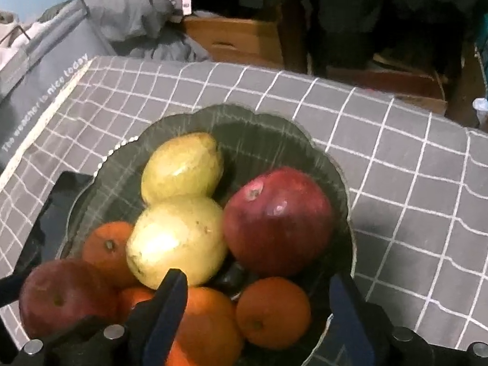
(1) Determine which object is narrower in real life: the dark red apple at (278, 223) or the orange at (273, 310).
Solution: the orange
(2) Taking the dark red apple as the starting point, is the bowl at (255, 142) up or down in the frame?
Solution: up
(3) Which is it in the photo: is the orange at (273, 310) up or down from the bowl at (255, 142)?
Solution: down
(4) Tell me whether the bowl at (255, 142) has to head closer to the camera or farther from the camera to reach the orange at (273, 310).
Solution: closer
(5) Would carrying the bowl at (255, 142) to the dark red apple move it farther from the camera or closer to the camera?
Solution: closer
